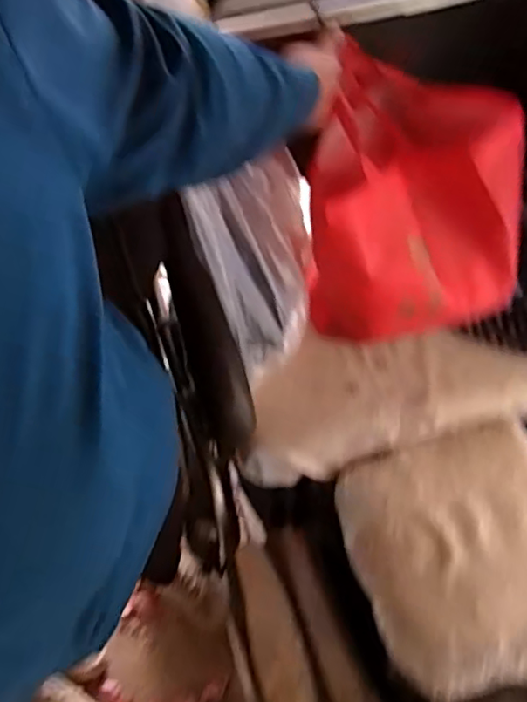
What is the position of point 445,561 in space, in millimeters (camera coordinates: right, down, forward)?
(223, 259, 776)

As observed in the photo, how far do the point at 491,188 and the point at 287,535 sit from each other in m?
0.55

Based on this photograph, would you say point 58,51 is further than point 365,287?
No

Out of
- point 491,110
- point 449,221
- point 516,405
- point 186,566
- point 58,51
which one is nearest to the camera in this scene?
point 58,51

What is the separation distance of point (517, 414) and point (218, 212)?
0.58 meters

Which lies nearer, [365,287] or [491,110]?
[491,110]

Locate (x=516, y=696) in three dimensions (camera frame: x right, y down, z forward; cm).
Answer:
(32.9, 45.3, 84.2)

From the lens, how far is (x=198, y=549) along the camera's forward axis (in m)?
1.02

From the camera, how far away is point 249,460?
831mm

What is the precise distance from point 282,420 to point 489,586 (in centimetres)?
31.3

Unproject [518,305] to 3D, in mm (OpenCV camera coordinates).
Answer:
(362, -68, 880)

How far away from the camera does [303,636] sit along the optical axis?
841mm

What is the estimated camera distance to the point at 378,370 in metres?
0.83

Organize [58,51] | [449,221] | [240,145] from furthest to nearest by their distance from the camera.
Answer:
[449,221] > [240,145] > [58,51]

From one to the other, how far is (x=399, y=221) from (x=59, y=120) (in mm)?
506

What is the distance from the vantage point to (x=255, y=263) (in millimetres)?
626

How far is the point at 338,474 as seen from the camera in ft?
2.79

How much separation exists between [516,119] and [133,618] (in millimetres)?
1197

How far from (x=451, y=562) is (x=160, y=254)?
522 millimetres

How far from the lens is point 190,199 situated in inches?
20.39

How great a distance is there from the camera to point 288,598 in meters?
0.87

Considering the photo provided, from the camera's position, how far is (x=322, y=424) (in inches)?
31.72

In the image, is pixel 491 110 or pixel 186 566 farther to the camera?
pixel 186 566
